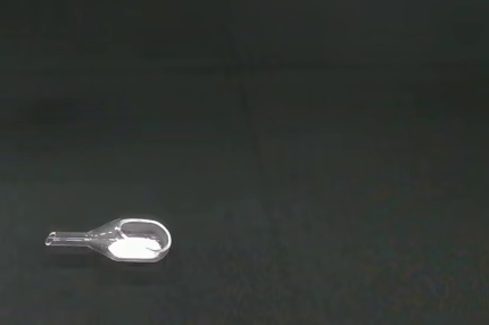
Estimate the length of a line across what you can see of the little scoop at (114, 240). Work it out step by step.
True span ≈ 10.8 cm
Endpoints: (46, 240), (171, 240)
Apparent span = 171 - 46 = 125 px
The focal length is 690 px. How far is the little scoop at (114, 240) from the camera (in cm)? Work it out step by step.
Depth = focal length * true span / apparent span = 690 * 10.8 / 125 = 59.6 cm
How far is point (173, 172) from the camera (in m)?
0.672
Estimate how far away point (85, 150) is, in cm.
69.1
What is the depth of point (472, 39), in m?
0.859
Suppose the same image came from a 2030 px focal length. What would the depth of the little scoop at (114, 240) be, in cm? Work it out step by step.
Depth = focal length * true span / apparent span = 2030 * 10.8 / 125 = 175.4 cm
